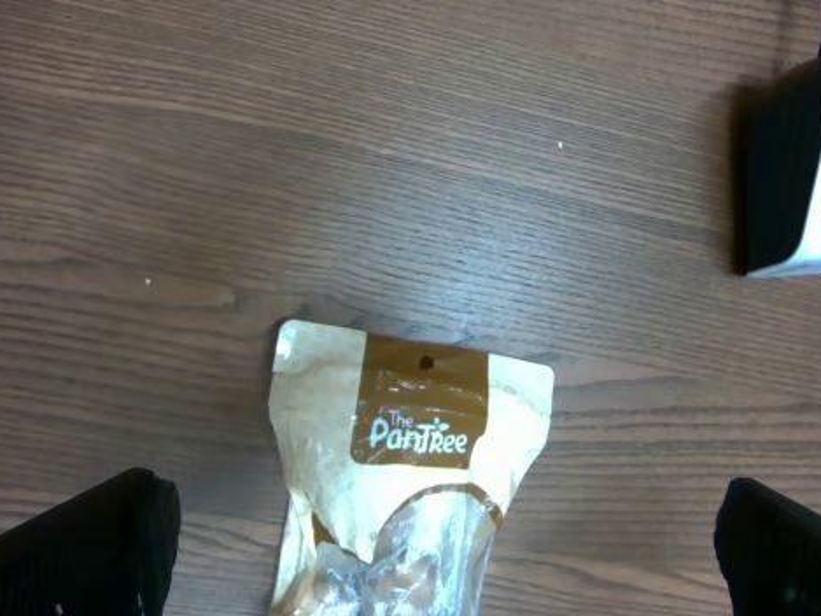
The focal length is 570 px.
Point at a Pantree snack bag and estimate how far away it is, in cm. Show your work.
Pixel: (410, 420)
Edges: (284, 466), (515, 491)
Size in the image = √((515 - 284)² + (491 - 466)²) = 232 px
Physical size ≈ 12.6 cm
Depth = focal length × physical size / size in the image = 570 × 12.6 / 232 = 31.0 cm
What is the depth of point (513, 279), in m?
0.33
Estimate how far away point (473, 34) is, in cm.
32.2
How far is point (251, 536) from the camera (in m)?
0.31
